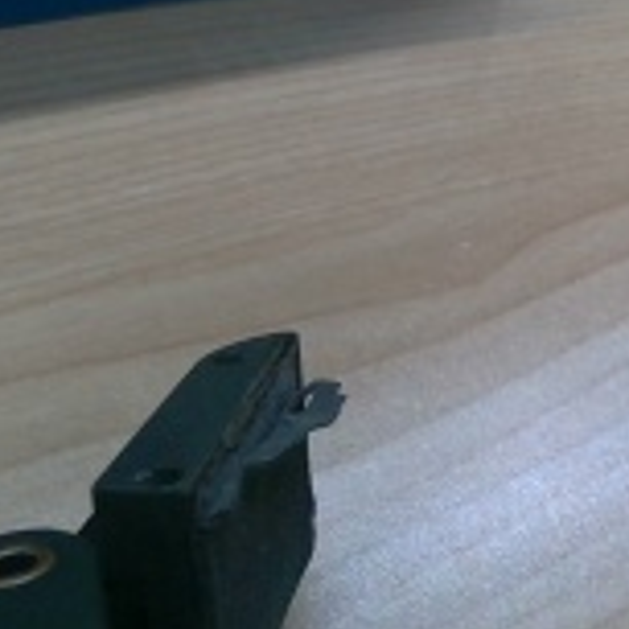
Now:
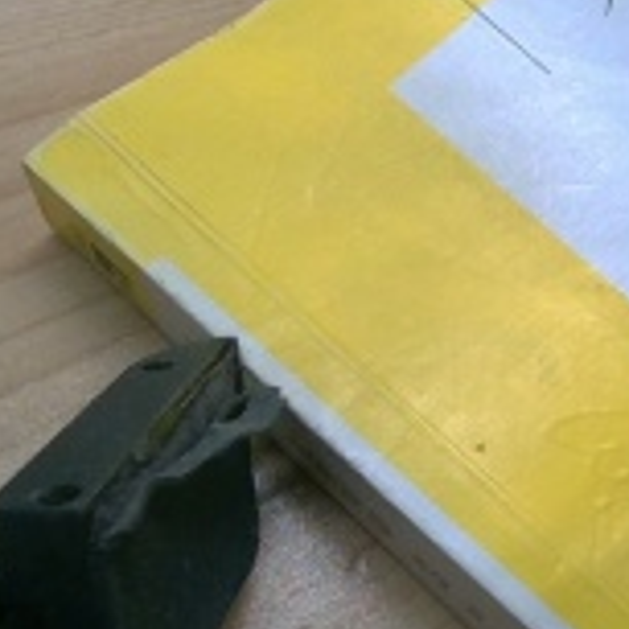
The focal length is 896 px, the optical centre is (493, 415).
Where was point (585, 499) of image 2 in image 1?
out of view
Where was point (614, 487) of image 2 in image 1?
out of view
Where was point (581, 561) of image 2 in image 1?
out of view
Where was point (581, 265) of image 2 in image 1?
out of view
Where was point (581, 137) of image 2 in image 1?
out of view
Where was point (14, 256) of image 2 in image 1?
out of view
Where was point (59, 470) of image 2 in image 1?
on the gripper
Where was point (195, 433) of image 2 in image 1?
on the gripper
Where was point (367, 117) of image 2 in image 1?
out of view
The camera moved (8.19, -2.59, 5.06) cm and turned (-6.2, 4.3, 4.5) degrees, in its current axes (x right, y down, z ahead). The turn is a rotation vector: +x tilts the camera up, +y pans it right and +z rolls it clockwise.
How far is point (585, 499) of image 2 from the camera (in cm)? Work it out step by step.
In image 1: out of view, so can't triangulate
Depth ≈ 9.9 cm
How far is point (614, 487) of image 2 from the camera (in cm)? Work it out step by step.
In image 1: out of view, so can't triangulate
Depth ≈ 10.0 cm
